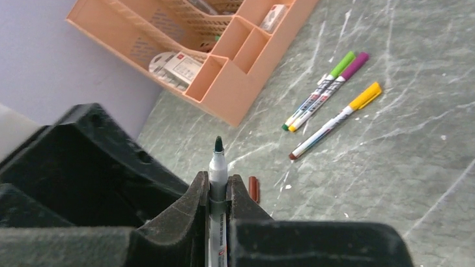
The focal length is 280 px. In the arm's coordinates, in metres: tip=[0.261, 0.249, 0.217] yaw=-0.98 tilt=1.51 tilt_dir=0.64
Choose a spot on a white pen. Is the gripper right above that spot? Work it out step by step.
White pen: at (217, 165)
Going straight down, the gripper lands at: (365, 257)
Gap right in the picture: about 0.015 m (measured in the arm's xy plane; from this camera angle, the point appears left of the landing spot)
Gap up in the picture: about -0.006 m (measured in the arm's xy plane; from this camera angle, the point appears above the landing spot)
Picture right, in the arm's axes = (cos(yaw), sin(yaw)) = (cos(-0.98), sin(-0.98)) = (0.557, -0.830)
Picture up, in the arm's axes = (-sin(yaw), cos(yaw)) = (0.830, 0.557)
Move = gap right * picture right + gap up * picture up = 0.015 * (0.557, -0.830) + (-0.006) * (0.830, 0.557) = (0.003, -0.016) m
New position = tip + move = (0.261, 0.249) + (0.003, -0.016) = (0.264, 0.233) m
Distance to move = sqrt(0.003^2 + (-0.016)^2) = 0.016 m
Lined up (within 0.02 m)? 0.016 < 0.02, so yes
